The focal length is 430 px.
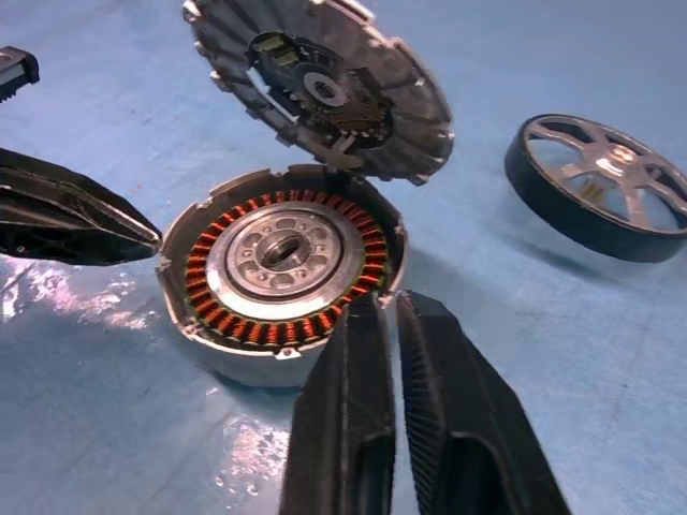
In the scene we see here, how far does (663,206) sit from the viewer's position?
0.198m

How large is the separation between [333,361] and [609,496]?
12.4 cm

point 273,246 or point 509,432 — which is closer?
point 509,432

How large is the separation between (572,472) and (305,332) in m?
0.101

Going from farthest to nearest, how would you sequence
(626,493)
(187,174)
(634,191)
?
(187,174) → (634,191) → (626,493)

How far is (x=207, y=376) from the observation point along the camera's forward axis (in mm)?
168

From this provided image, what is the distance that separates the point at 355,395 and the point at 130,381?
139mm

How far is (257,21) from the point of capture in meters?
0.126

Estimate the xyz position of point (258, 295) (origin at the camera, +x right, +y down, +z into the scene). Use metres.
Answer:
(-0.031, 0.013, 0.157)

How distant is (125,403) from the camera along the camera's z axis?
0.533ft

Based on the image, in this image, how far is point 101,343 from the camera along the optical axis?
0.591 feet

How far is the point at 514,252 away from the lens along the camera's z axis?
0.203m

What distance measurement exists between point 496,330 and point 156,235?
13.7cm

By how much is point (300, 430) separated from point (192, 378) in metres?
0.119

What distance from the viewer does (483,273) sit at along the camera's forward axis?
19.6 cm

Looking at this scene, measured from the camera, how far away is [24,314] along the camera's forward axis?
193 mm

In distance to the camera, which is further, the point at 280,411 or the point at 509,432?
the point at 280,411

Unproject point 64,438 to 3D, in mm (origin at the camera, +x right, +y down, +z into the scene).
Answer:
(-103, 66, 156)

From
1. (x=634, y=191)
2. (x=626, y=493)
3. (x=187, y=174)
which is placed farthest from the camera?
(x=187, y=174)

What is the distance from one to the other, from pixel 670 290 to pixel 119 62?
1.376ft

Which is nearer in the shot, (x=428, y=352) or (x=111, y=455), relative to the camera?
(x=428, y=352)

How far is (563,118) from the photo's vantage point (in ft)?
0.698

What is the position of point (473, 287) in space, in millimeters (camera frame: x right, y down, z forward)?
(60, 12, 191)
